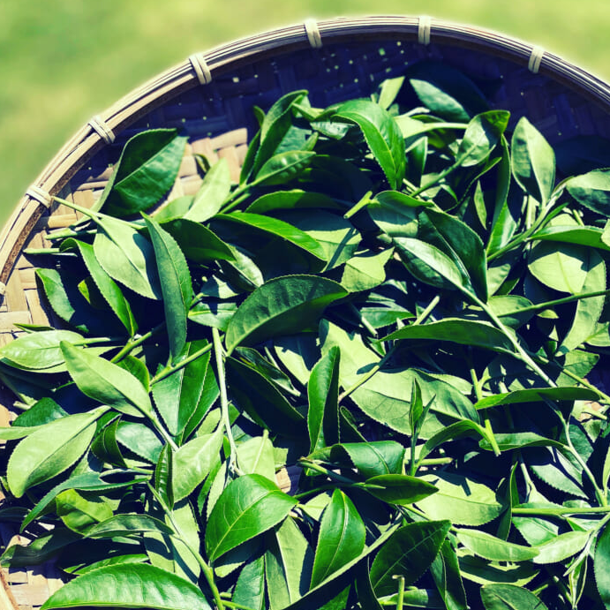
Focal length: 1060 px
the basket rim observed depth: 53cm
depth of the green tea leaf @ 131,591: 44cm
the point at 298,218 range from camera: 49cm
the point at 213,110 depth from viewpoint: 55cm
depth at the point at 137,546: 48cm
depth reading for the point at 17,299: 51cm
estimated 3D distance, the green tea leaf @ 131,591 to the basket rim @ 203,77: 26cm
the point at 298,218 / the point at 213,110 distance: 10cm
